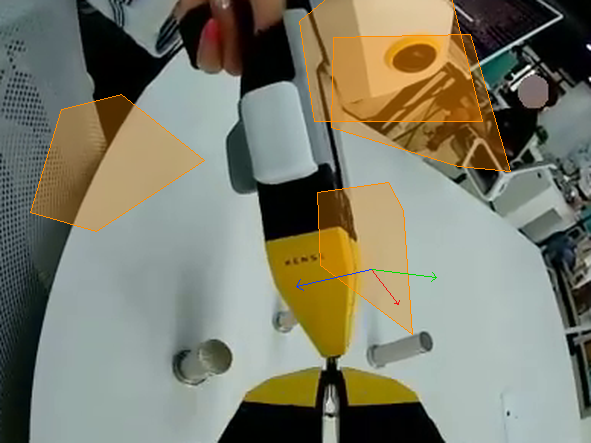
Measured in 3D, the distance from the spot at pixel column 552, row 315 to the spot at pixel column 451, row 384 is 66.2 centimeters.
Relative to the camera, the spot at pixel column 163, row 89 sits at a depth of 32.5 centimeters.
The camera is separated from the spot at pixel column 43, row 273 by 19.5 centimeters.
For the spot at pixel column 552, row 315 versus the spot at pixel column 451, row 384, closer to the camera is the spot at pixel column 451, row 384.
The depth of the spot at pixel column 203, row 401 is 19.6 centimeters.
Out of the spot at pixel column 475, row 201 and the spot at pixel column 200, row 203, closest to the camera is the spot at pixel column 200, row 203.
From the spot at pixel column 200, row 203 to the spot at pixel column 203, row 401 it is 16.7 centimeters.
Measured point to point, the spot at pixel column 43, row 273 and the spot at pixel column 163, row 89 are 23.5 centimeters apart.
